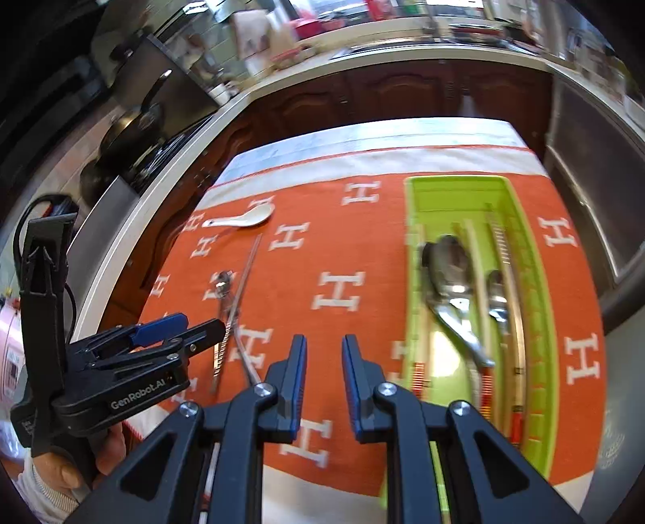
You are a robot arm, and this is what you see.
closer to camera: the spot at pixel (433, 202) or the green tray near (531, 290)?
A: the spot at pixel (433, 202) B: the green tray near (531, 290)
B
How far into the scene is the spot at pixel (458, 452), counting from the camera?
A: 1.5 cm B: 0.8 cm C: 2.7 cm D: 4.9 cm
D
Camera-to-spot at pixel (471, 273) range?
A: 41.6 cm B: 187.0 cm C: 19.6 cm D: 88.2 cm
C
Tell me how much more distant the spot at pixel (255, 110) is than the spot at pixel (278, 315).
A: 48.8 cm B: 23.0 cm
A
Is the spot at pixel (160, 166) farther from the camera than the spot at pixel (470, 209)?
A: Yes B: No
A
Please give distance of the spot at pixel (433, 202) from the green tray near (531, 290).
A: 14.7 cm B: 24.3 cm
A
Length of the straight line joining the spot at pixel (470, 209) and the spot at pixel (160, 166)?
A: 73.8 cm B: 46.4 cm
A
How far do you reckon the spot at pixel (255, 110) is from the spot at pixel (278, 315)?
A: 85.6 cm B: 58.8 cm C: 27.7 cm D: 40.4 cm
A
